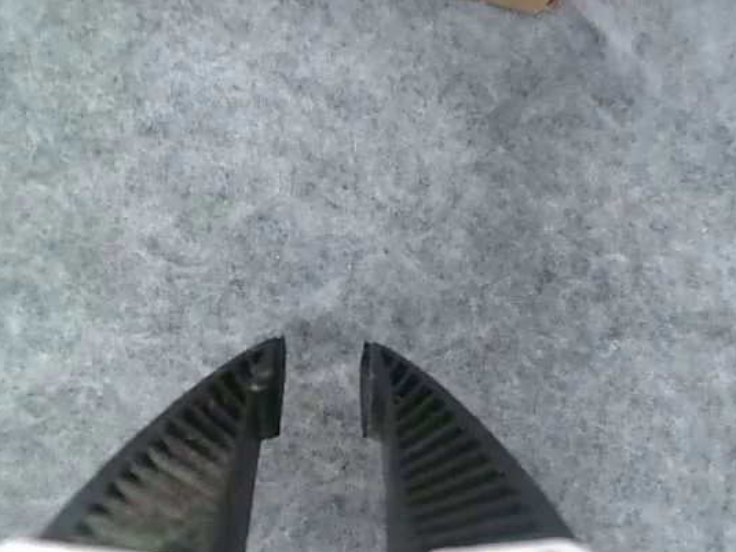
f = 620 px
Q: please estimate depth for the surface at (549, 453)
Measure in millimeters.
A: Roughly 147 mm.
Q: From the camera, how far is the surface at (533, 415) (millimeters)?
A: The depth is 147 mm.
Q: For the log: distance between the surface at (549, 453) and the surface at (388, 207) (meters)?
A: It comes to 0.069 m.
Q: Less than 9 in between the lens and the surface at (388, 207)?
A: yes
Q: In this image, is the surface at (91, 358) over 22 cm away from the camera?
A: no
